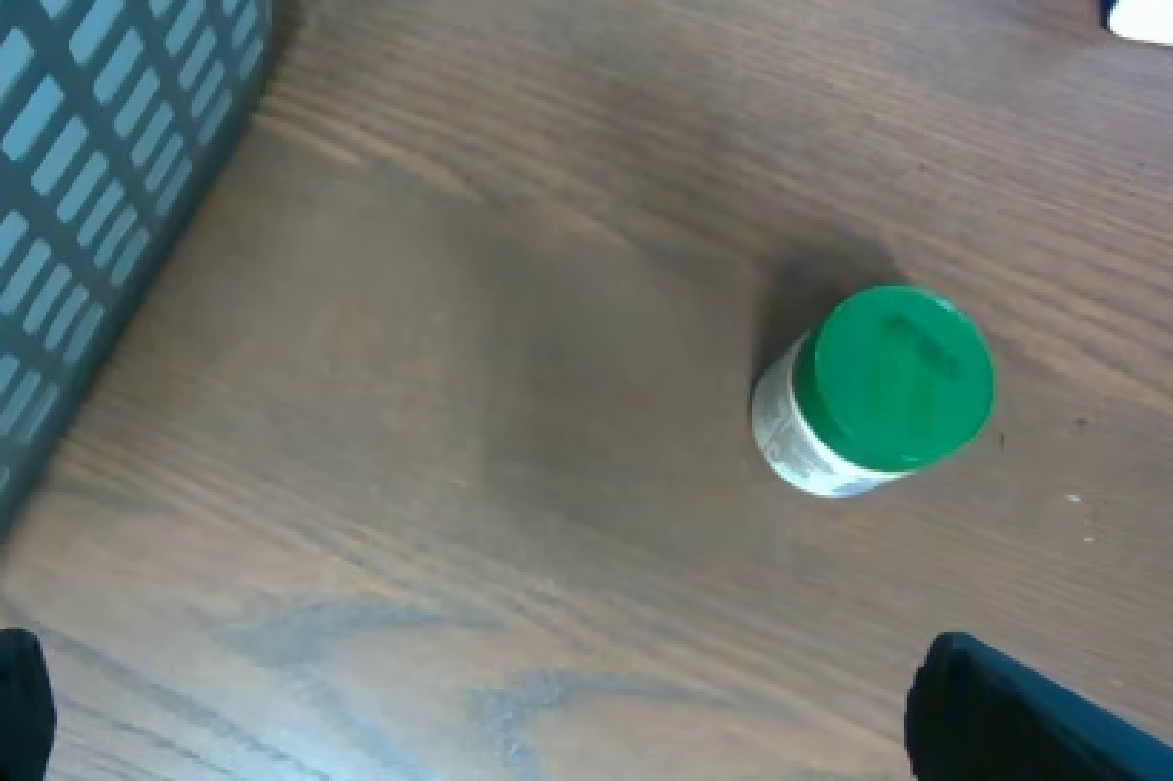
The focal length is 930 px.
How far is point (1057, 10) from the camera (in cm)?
47.9
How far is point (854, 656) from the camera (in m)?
0.384
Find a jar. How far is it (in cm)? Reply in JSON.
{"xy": [876, 390], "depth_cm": 33.1}
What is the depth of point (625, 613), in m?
0.388
